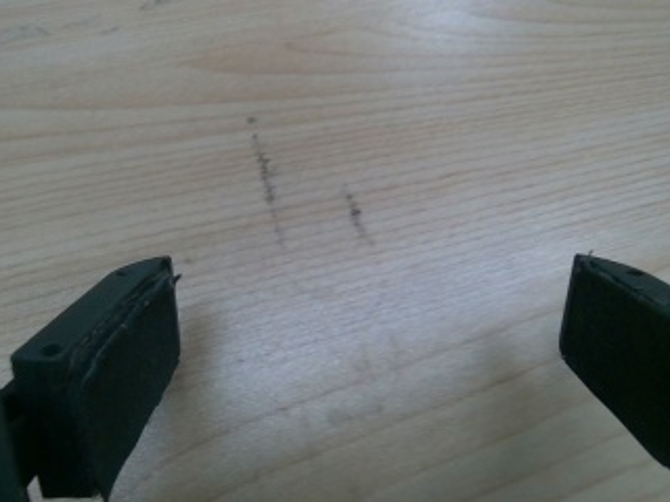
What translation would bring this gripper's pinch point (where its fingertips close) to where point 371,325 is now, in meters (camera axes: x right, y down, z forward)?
(0.003, 0.011, -0.001)

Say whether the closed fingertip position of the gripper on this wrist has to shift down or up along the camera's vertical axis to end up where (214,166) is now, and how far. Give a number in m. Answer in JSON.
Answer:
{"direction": "up", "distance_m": 0.032}

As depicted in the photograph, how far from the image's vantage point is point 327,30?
0.498ft

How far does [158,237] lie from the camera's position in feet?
0.390

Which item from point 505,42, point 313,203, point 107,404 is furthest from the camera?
point 505,42

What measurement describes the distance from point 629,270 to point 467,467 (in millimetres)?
54

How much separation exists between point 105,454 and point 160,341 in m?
0.021

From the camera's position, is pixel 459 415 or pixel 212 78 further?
pixel 212 78

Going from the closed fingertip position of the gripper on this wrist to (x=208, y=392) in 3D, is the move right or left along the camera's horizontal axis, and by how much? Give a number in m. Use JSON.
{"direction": "left", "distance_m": 0.035}

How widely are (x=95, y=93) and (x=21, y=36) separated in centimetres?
3.6

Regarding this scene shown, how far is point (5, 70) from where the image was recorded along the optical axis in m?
0.137

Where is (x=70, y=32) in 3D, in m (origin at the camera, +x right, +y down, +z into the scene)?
(-0.086, -0.071, 0.144)

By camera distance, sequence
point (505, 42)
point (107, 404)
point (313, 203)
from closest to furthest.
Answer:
1. point (107, 404)
2. point (313, 203)
3. point (505, 42)

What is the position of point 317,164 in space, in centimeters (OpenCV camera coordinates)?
(-0.5, -2.5, 13.0)

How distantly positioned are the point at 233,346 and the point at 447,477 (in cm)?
5.7

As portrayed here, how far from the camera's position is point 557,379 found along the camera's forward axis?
11.1cm

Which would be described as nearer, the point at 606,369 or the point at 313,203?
the point at 606,369

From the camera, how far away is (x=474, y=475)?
4.01 inches

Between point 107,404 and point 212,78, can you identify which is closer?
point 107,404

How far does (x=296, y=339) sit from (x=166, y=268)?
0.039 meters

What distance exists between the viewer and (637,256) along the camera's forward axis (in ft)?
0.414

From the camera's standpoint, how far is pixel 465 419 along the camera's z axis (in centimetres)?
10.6

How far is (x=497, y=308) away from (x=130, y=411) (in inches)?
3.46

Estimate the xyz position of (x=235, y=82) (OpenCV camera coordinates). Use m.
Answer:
(-0.031, -0.053, 0.141)

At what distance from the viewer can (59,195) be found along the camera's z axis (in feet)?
0.400

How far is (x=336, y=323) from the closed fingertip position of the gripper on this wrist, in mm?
12

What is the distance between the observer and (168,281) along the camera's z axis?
0.272ft
